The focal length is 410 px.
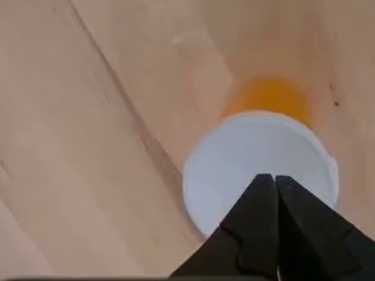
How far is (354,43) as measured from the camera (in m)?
0.160

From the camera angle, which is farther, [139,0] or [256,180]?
[139,0]

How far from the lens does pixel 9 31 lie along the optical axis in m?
0.192

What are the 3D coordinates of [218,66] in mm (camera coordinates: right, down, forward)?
(14, -32, 176)

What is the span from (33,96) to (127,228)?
0.079 m

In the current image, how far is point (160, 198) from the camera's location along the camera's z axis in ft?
0.678

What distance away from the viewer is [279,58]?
0.555 ft

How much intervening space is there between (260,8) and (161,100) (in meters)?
0.060

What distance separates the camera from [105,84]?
7.52 inches

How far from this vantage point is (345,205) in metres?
0.187

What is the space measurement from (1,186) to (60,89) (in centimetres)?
6.5

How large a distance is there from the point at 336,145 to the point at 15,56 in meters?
0.150

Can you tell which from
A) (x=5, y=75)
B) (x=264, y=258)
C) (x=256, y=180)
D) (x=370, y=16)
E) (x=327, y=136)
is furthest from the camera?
(x=5, y=75)

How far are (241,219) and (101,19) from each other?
0.131 metres

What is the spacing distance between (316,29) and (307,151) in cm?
7.3

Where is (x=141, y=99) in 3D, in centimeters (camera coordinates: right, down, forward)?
(-2.0, -1.9, 19.0)

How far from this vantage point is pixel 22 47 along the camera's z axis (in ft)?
0.634

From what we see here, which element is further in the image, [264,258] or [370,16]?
[370,16]

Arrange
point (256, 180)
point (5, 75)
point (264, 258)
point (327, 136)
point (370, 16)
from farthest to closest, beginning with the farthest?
point (5, 75) > point (327, 136) > point (370, 16) > point (256, 180) > point (264, 258)

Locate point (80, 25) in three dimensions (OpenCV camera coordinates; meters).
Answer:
(-0.046, -0.050, 0.183)

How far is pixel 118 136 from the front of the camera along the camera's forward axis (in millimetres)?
199

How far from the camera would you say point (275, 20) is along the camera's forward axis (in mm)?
164

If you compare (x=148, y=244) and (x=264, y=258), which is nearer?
(x=264, y=258)
